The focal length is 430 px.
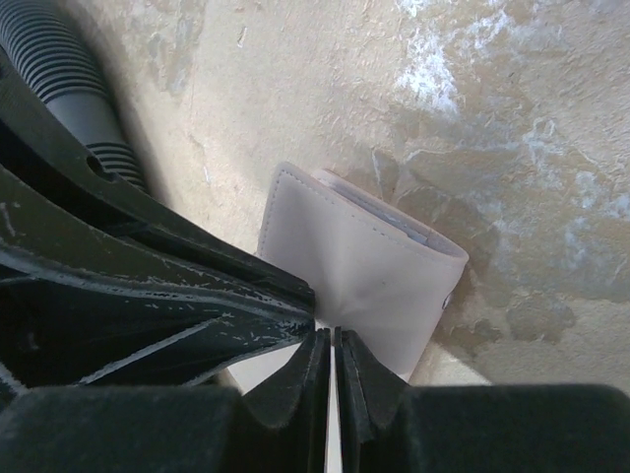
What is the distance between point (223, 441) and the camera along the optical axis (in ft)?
0.106

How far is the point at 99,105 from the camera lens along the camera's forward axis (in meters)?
0.283

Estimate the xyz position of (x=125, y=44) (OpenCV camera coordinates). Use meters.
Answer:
(-0.123, -0.124, 0.284)

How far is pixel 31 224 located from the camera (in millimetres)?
88

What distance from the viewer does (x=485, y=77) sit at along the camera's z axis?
128 mm

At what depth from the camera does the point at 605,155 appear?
10.9 centimetres

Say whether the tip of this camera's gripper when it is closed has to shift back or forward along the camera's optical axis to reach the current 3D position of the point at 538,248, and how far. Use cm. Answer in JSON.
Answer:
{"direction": "back", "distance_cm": 2.2}

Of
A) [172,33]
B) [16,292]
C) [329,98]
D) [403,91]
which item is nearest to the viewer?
[16,292]

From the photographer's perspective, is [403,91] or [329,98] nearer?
[403,91]

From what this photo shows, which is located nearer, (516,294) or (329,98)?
(516,294)

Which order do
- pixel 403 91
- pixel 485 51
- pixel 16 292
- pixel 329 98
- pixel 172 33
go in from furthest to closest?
pixel 172 33 > pixel 329 98 > pixel 403 91 > pixel 485 51 > pixel 16 292

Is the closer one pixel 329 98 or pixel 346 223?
pixel 346 223

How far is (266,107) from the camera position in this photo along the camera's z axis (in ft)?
0.650

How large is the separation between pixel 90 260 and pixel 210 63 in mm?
158

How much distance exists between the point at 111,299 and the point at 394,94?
111 millimetres

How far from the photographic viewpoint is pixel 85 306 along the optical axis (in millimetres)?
112

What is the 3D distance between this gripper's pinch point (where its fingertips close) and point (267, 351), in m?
0.022

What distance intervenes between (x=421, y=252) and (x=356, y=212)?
2.6 centimetres

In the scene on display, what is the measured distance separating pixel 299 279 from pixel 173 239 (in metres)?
0.048

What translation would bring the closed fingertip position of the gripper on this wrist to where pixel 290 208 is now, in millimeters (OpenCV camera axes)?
(-15, -48, 12)

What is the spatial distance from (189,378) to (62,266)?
62 mm

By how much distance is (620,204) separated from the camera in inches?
4.24

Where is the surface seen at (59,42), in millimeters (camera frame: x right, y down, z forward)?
(-168, -127, 289)

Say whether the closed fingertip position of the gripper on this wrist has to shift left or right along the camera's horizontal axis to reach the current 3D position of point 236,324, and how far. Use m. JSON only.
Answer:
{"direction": "left", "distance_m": 0.030}

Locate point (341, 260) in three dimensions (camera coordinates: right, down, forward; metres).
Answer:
(0.009, 0.008, 0.149)

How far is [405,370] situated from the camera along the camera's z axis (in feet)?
0.482

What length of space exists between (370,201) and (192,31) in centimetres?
14.8
